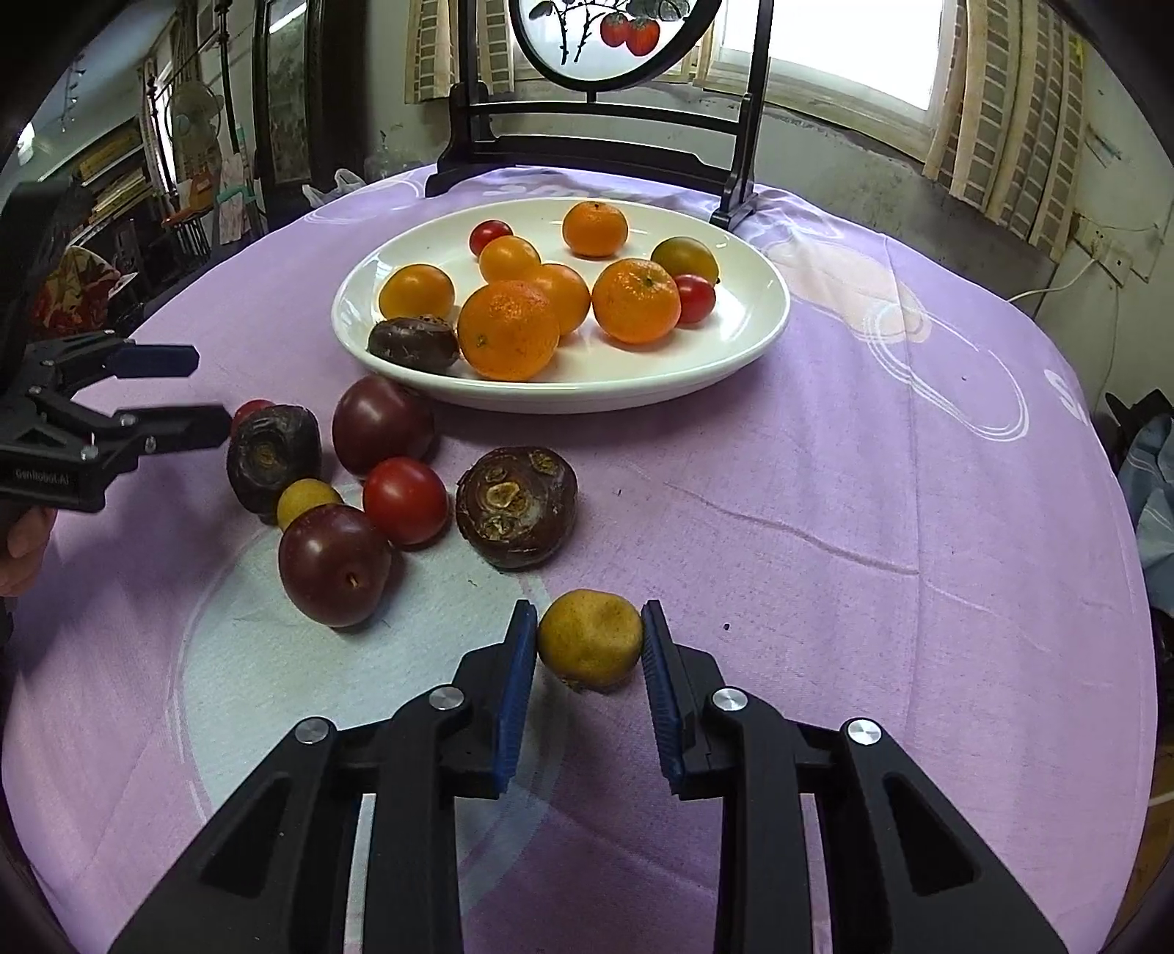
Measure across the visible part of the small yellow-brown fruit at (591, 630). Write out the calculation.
Real size ≈ 2.7 cm
Edge pixels: (583, 689), (597, 590)
Size in pixels = √((597 − 583)² + (689 − 590)²) = 100 px
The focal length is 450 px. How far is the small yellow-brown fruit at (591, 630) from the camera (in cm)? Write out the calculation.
Depth = focal length × real size / size in pixels = 450 × 2.7 / 100 = 12.2 cm
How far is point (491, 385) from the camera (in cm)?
15.0
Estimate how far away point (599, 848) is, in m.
0.098
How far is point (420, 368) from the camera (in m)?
0.178
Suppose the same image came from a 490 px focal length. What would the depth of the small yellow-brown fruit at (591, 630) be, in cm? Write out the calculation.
Depth = focal length × real size / size in pixels = 490 × 2.7 / 100 = 13.2 cm
